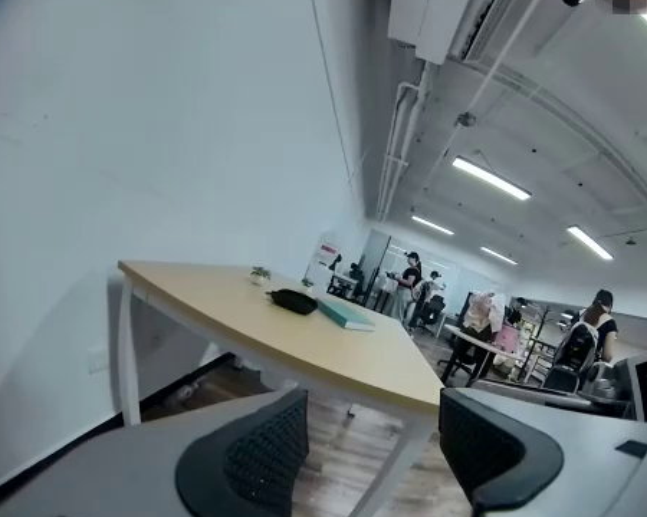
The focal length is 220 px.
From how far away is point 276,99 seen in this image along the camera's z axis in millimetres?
1062

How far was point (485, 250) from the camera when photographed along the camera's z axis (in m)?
4.409

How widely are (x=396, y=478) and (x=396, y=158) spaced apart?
3.563 metres

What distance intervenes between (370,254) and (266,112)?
4.488 meters

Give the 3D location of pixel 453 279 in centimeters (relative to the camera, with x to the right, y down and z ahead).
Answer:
(308.0, 46.2, 454.0)

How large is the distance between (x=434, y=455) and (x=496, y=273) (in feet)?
16.113

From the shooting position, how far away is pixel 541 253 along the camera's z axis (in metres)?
3.919

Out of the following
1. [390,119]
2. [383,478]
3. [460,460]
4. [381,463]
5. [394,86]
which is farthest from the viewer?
[390,119]

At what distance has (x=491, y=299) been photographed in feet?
6.078

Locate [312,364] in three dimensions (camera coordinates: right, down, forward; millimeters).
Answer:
(-29, 219, 428)

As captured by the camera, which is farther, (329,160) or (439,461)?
(329,160)

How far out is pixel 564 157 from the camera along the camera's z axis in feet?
6.150

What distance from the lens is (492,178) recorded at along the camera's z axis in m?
2.347

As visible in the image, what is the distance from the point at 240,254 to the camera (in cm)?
134.0

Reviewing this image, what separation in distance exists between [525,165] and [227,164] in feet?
14.094

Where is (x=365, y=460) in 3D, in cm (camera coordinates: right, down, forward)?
(17.8, 113.3, 91.0)

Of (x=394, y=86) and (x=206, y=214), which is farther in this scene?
(x=394, y=86)

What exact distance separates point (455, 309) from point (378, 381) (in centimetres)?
497.0

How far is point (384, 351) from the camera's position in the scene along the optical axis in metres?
0.649

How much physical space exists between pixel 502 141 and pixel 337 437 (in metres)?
4.300

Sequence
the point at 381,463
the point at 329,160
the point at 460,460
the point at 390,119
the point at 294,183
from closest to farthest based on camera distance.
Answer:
the point at 460,460 → the point at 381,463 → the point at 294,183 → the point at 329,160 → the point at 390,119

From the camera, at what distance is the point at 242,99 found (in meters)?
0.861

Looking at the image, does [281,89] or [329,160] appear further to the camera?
[329,160]
